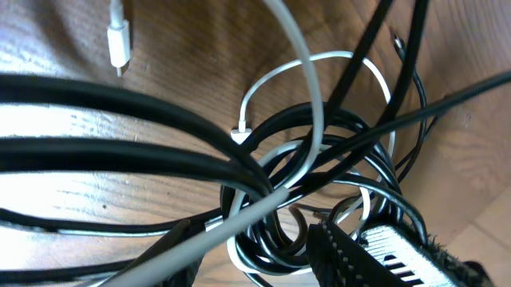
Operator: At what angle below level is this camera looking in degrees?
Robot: Around 48 degrees
